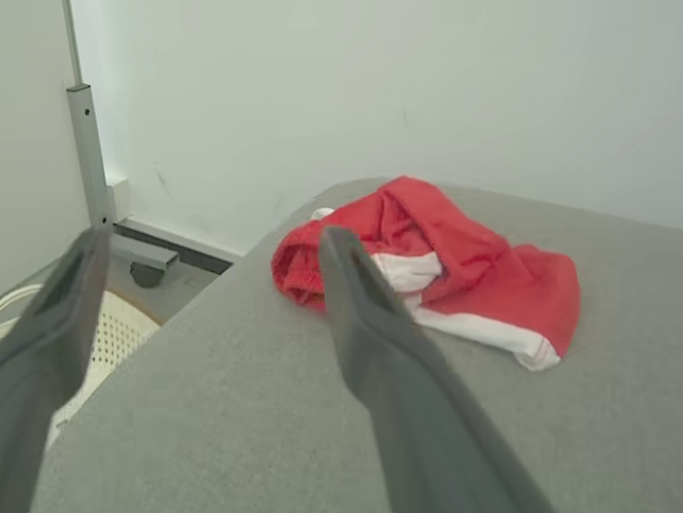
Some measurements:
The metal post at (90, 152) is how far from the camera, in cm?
91.2 centimeters
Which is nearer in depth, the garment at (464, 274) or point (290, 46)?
The garment at (464, 274)
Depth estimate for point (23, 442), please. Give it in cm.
6.3 centimeters
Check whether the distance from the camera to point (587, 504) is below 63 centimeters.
Yes
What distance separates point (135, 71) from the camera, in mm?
904 millimeters
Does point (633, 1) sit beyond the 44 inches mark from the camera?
No
